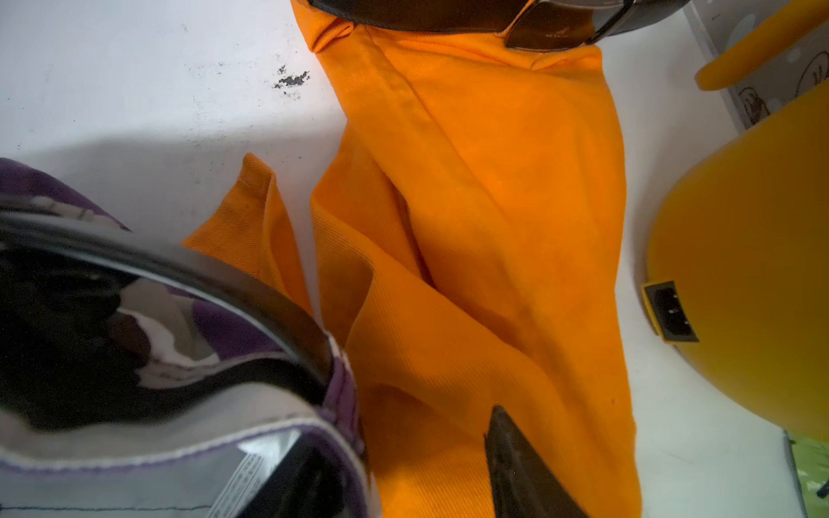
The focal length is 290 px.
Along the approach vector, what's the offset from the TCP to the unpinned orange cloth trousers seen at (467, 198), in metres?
Roughly 0.085 m.

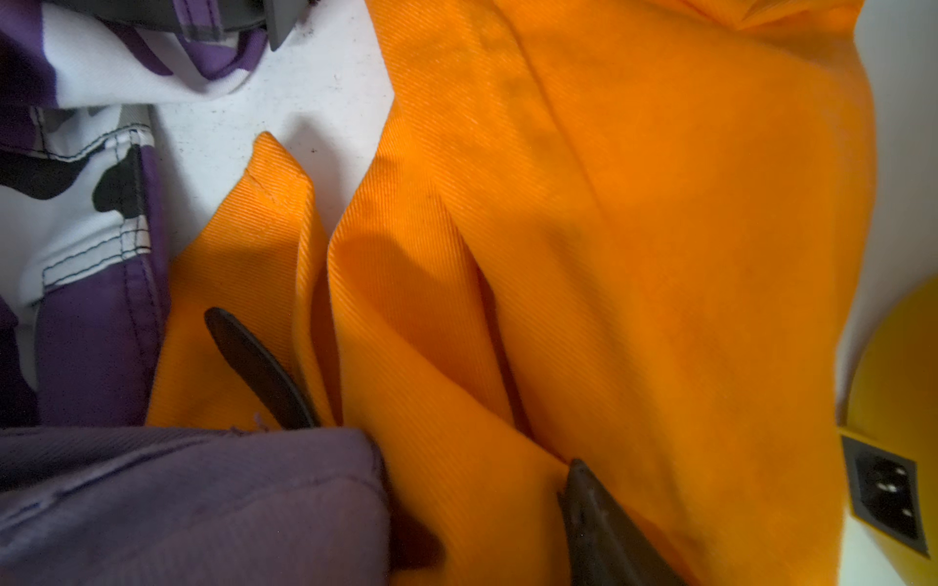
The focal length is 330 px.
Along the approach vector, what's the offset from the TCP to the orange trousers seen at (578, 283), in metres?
Roughly 0.022 m.

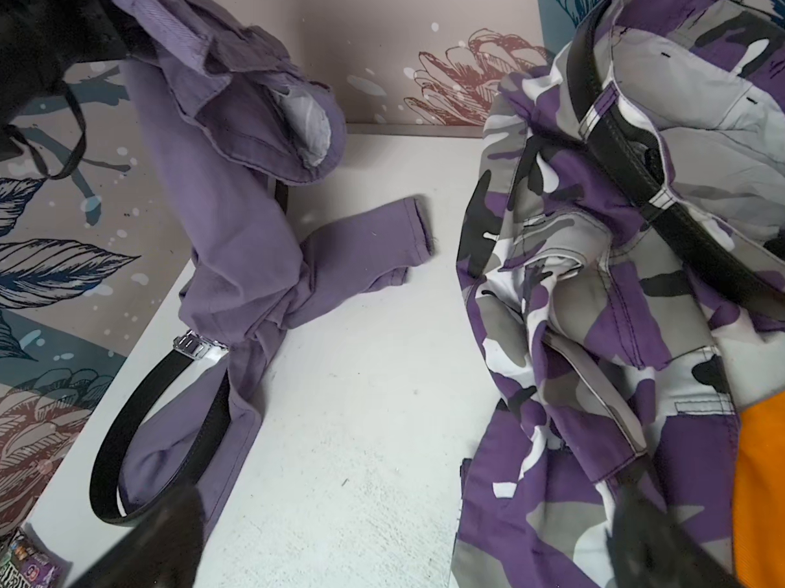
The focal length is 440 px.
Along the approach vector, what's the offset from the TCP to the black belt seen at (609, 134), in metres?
Roughly 0.271 m.

